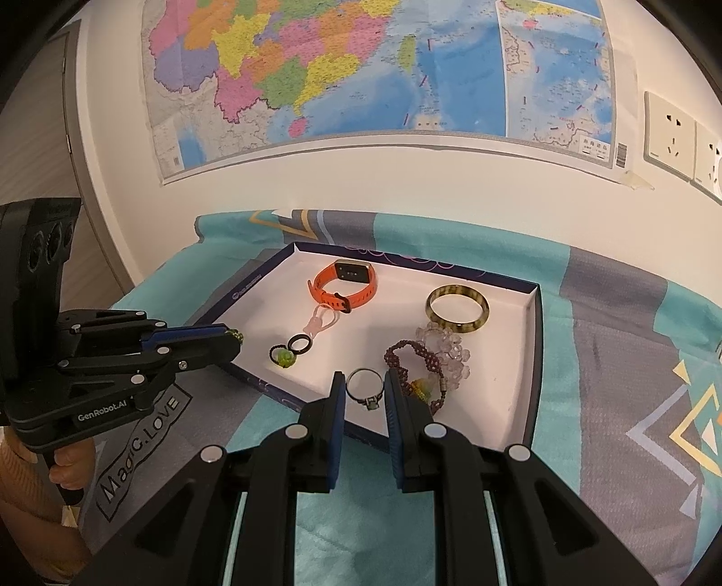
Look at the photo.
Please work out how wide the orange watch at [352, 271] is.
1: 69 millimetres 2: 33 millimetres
1

